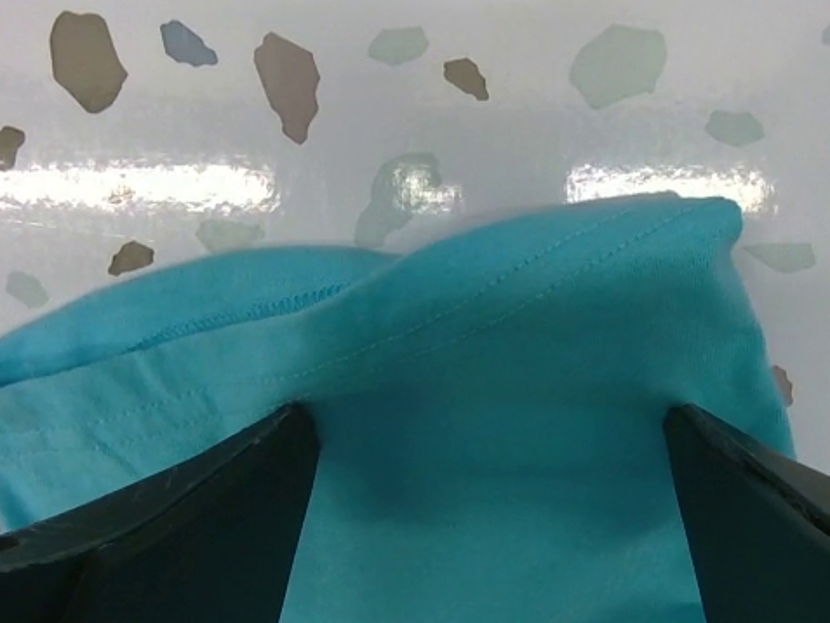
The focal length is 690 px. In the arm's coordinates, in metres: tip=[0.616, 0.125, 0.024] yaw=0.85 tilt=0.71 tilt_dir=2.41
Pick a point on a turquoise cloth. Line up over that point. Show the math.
Turquoise cloth: pixel (493, 585)
Spot straight below the gripper: (487, 416)
Error right in the image ≈ 0.002 m
Error up in the image ≈ -0.041 m
Image right, in the arm's axes = (cos(yaw), sin(yaw)) = (cos(0.85), sin(0.85)) = (0.660, 0.751)
Image up, in the arm's axes = (-sin(yaw), cos(yaw)) = (-0.751, 0.660)
Move = error right × image right + error up × image up = 0.002 × (0.660, 0.751) + (-0.041) × (-0.751, 0.660) = (0.032, -0.026) m
Goal = tip + move = (0.616, 0.125) + (0.032, -0.026) = (0.648, 0.099) m
Distance to move = √(0.032² + (-0.026)²) = 0.041 m
Lined up before the move (within 0.02 m)? 0.041 ≥ 0.02, so no
